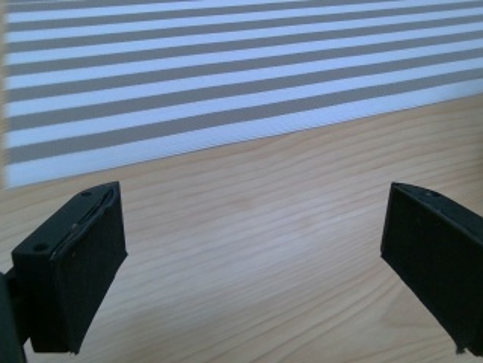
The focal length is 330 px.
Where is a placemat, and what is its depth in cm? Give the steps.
Position in the image: (245, 68)
Edges: (6, 93), (474, 93)
Span in pixels = 474 - 6 = 468 px
Real span ~ 33.1 cm
Depth = focal length * real span / span in pixels = 330 * 33.1 / 468 = 23.3 cm
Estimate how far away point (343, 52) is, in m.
0.261
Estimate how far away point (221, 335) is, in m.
0.140
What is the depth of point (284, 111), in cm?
21.5
